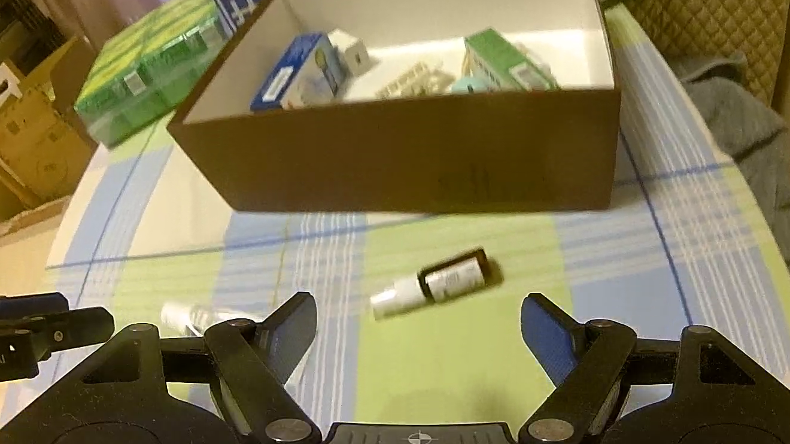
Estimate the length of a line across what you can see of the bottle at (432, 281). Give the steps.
Physical span: about 2.7 cm
Opposite edges: (427, 266), (441, 303)
Span in pixels = sqrt((441 - 427)^2 + (303 - 266)^2) = 40 px
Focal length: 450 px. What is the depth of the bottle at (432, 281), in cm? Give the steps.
Depth = focal length * physical span / span in pixels = 450 * 2.7 / 40 = 30.4 cm
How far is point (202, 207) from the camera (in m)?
0.439
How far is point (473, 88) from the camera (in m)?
0.390
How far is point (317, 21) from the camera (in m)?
0.509
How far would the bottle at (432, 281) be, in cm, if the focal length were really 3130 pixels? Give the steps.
Depth = focal length * physical span / span in pixels = 3130 * 2.7 / 40 = 211.3 cm
